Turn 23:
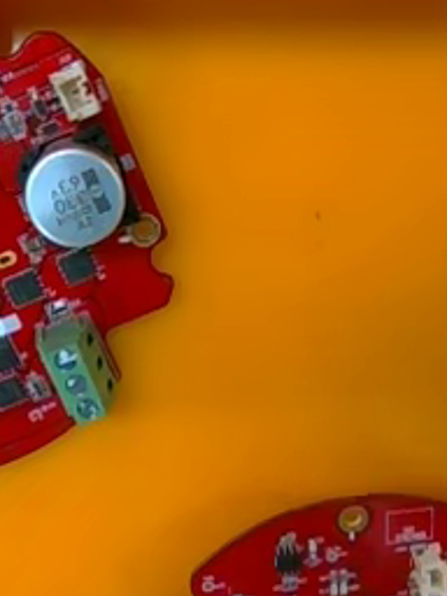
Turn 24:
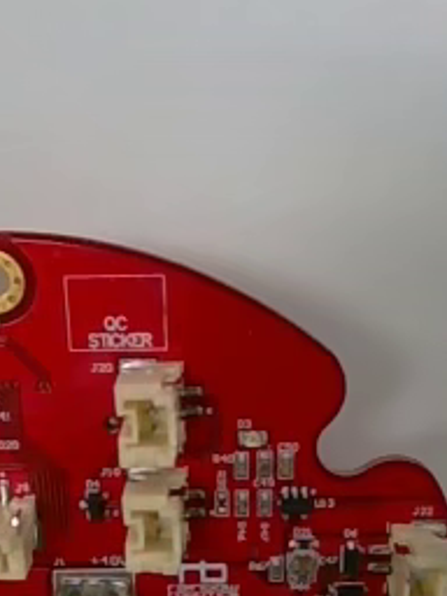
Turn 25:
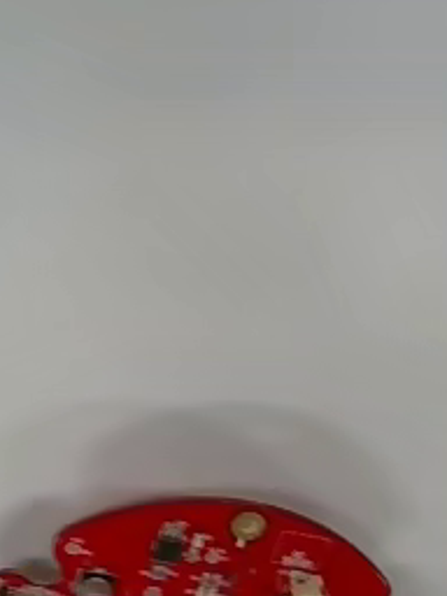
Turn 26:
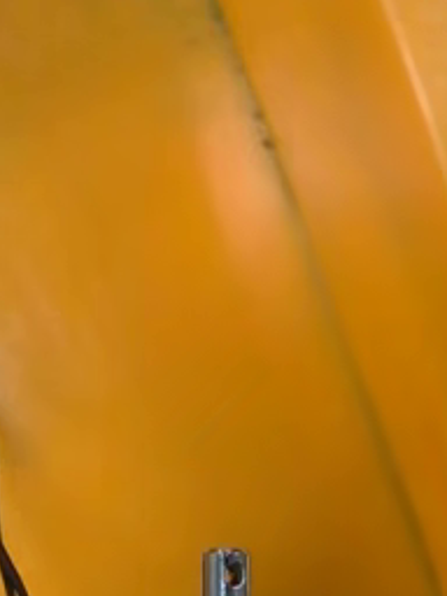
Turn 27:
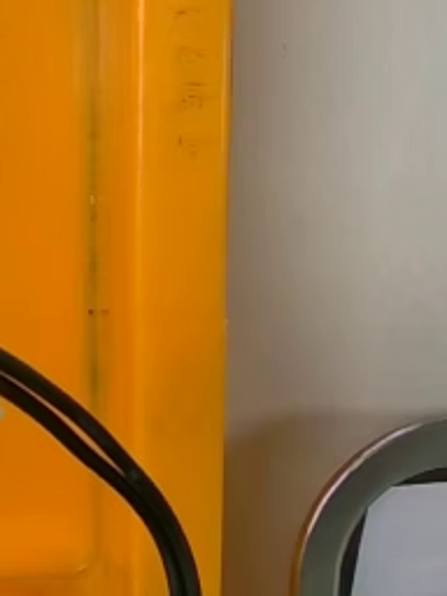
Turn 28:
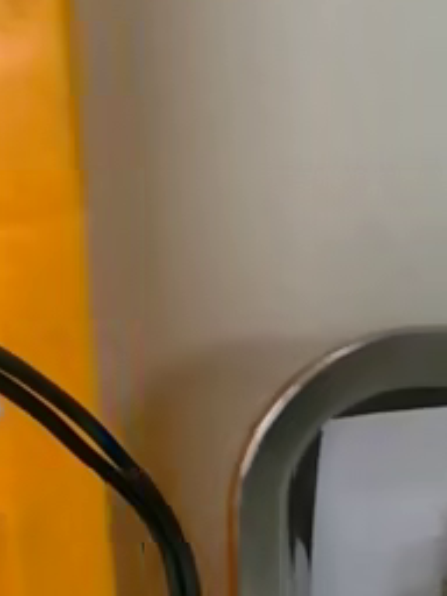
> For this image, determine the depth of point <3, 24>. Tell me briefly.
5.2 inches.
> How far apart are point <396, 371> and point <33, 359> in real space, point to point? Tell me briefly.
~3.1 inches
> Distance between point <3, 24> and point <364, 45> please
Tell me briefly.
About 3.8 inches, straight-line.
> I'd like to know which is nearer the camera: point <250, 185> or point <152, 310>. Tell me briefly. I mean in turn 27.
Point <152, 310> is nearer.
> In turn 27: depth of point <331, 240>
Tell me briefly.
About 9.1 inches.
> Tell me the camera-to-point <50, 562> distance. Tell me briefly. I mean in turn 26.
Depth: 7.7 inches.
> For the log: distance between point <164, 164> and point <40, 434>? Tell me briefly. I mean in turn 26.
roughly 2.6 inches
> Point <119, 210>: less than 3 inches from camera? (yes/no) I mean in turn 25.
no
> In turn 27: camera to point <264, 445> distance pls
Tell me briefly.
Depth: 9.2 inches.
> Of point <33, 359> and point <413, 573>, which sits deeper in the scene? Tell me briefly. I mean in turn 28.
Point <413, 573> is the farther one.
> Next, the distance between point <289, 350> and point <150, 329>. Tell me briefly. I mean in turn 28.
Roughly 1.3 inches in a straight line.
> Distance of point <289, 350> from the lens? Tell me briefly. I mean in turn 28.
I'd say 8.4 inches.
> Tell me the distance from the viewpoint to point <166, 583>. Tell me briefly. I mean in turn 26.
The depth is 7.9 inches.
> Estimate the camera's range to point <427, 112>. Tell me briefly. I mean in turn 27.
The camera is 9.1 inches from point <427, 112>.
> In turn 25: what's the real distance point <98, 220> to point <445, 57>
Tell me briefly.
It's about 2.6 inches.
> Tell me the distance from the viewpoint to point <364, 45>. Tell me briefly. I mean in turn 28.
About 8.2 inches.
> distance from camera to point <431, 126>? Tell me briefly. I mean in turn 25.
I'd say 6.7 inches.
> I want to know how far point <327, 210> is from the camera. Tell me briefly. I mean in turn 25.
Roughly 6.6 inches.
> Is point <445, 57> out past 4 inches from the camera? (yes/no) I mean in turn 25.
yes
